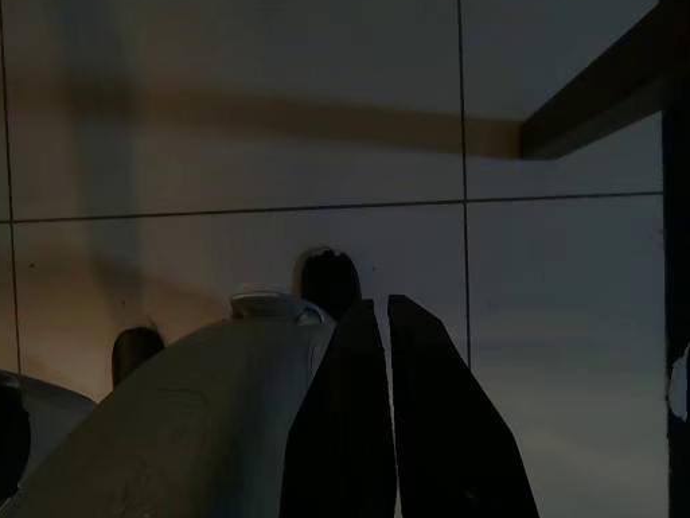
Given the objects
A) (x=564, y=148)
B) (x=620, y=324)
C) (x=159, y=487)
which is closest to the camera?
(x=159, y=487)

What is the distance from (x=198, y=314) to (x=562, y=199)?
1.530 feet

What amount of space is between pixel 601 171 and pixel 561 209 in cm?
6.5

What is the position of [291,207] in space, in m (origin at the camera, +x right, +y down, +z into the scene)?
(-0.067, -0.063, 0.660)

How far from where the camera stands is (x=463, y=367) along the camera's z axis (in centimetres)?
8.3

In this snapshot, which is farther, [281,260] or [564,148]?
[281,260]

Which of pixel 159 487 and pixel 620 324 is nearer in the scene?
pixel 159 487

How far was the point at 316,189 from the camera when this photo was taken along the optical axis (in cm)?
65.7

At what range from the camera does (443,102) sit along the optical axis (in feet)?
2.129

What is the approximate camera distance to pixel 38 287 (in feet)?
2.243

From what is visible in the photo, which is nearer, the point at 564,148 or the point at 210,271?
the point at 564,148

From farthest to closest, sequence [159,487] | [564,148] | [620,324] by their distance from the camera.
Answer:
[620,324]
[564,148]
[159,487]

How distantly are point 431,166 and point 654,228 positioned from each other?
277 millimetres

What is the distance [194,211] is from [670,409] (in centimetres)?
63.4

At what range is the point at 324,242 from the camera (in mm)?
659

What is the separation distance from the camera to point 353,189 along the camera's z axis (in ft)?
2.150

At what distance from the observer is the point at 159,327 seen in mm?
673

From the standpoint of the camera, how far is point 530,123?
602 mm

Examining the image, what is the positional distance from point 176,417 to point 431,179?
0.555 m

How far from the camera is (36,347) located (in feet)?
2.254

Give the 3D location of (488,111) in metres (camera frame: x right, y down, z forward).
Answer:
(0.172, -0.178, 0.647)

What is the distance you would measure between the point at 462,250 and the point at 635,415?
295mm

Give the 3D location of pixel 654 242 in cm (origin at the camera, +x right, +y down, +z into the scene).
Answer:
(37.0, -1.9, 65.0)
